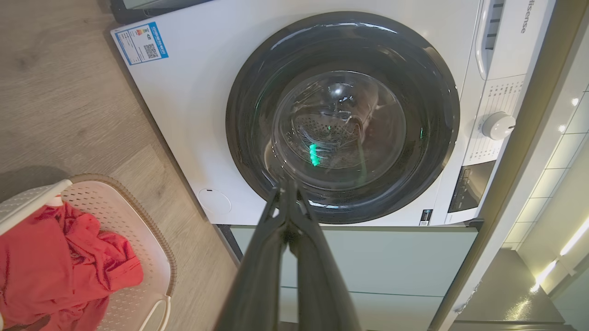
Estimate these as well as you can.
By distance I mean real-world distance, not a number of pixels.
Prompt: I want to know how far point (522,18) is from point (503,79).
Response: ~10 cm

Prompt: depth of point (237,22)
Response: ~41 cm

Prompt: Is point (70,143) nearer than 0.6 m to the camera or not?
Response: yes

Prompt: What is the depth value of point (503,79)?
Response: ~38 cm

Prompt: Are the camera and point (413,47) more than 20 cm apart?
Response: yes

